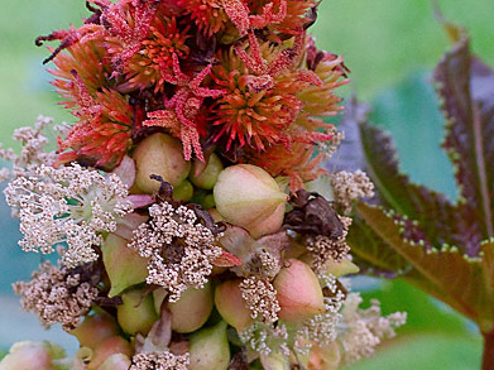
What is the distance between the camera and the cluster of red flowers at <200, 37>?

About 27.0 centimetres

How far would I have to move to get from the cluster of red flowers at <200, 37> to the inflorescence at <183, 265> in a straight line?

About 4.1 centimetres

Please report the distance between the lens and the pink seed pod at <249, 198>.

About 26.8 centimetres

Could you work out the distance between the pink seed pod at <249, 198> and the spot at <176, 125>?

About 1.8 centimetres

Estimate the distance between the camera and the inflorescence at <183, 265>.

About 26.5 centimetres

